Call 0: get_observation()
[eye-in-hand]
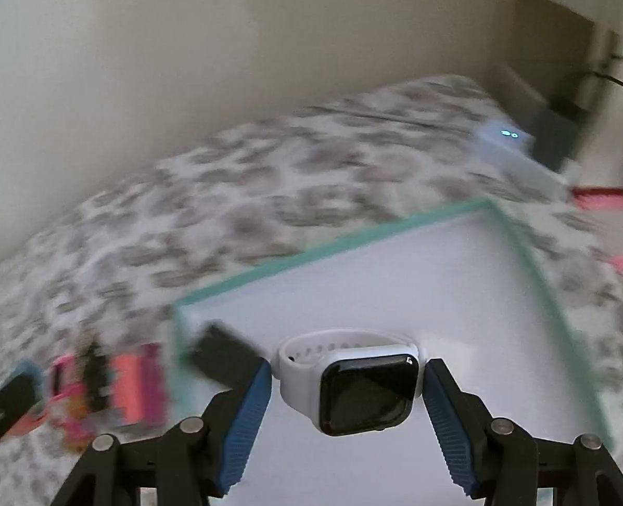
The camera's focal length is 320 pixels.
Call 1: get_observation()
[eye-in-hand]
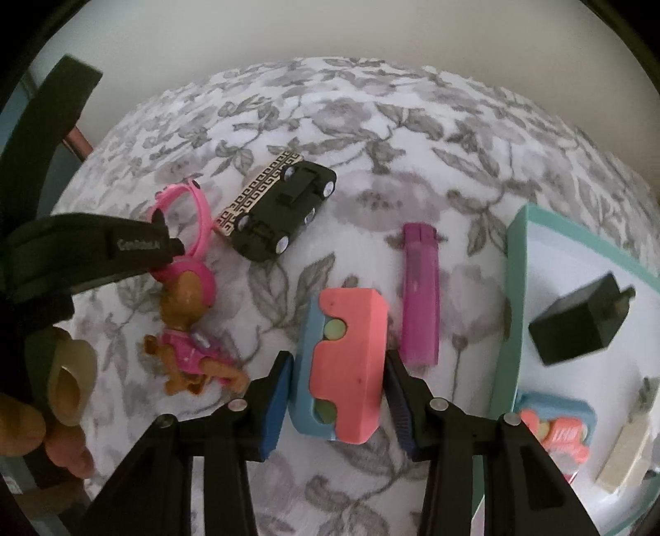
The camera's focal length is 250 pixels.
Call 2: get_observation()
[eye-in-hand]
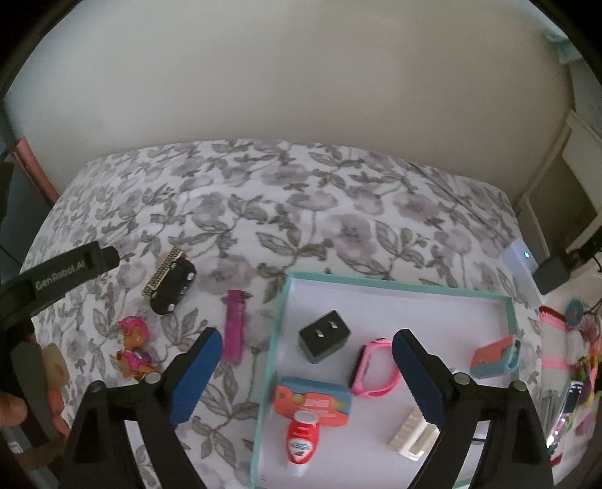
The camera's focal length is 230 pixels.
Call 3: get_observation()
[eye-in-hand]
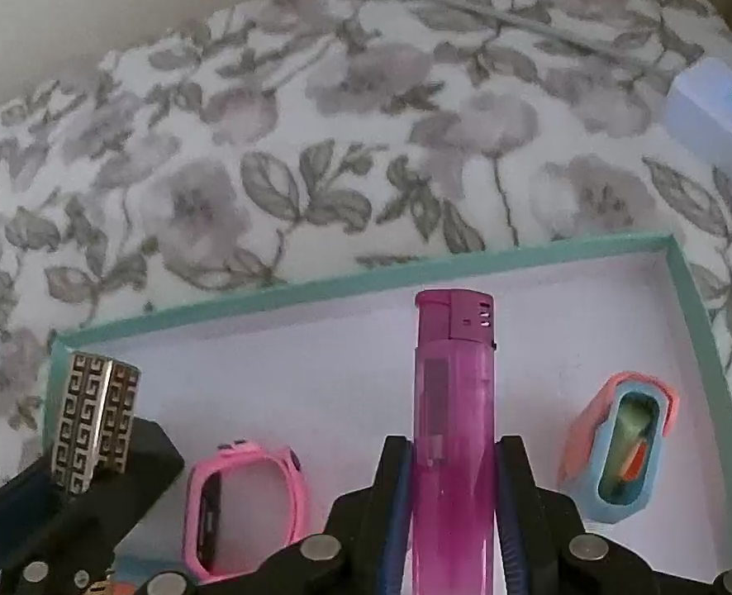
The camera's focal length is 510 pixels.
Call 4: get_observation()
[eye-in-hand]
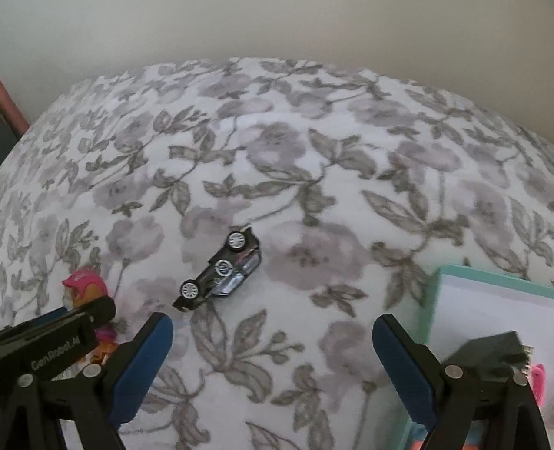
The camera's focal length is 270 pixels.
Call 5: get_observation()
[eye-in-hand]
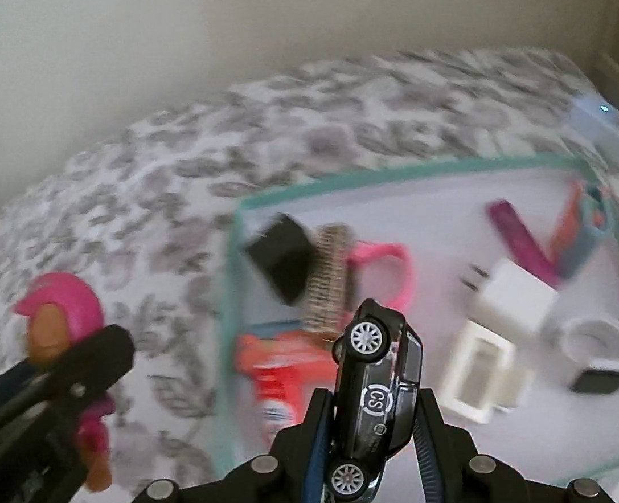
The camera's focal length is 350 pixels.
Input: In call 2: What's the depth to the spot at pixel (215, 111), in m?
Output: 0.393 m
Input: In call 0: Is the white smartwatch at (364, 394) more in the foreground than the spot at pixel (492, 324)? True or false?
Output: true
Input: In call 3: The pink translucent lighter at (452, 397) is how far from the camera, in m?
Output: 0.119 m
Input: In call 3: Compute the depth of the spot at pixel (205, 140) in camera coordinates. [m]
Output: 0.296 m
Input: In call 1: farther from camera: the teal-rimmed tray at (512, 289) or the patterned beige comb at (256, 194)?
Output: the patterned beige comb
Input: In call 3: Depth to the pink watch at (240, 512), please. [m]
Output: 0.199 m
